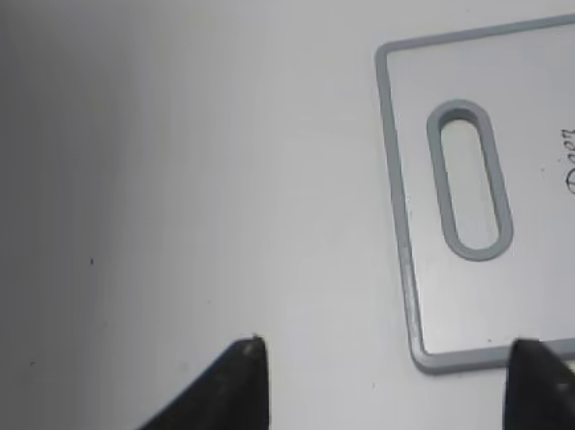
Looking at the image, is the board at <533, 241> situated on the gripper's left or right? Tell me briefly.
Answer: Measured against the claw, the board at <533, 241> lies right.
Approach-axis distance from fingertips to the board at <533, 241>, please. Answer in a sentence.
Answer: Projected onto the approach axis, the distance from the fingertips to the board at <533, 241> comes to 9.3 inches.
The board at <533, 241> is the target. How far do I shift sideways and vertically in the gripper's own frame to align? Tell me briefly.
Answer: Move 3.4 inches right and 2.7 inches down.
